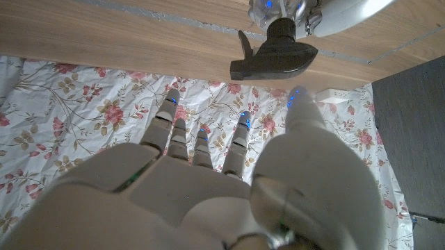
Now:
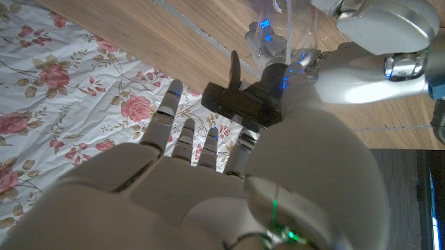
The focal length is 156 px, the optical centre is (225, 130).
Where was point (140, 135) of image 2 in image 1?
hidden
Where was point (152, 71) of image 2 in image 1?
[175, 80]
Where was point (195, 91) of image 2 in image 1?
[215, 82]
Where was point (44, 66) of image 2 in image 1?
[105, 109]
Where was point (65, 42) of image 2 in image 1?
[110, 86]
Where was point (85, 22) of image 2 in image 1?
[118, 63]
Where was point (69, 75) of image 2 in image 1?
[121, 109]
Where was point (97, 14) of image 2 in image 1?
[124, 53]
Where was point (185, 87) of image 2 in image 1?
[205, 82]
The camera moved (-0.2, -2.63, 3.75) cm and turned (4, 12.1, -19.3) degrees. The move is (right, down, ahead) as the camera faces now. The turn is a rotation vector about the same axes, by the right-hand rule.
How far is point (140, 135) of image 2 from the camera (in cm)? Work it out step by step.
In image 1: hidden, so can't triangulate
Estimated depth: about 48.8 cm
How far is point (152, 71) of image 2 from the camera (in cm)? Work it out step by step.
In image 1: (175, 80)
Lens distortion: small
Without the rotation = (175, 80) rotated by (-4, -12.1, 19.3) degrees = (157, 68)
Shift in x = 157 - 152 = 5 px, too small to triangulate
Estimated depth: about 51.9 cm
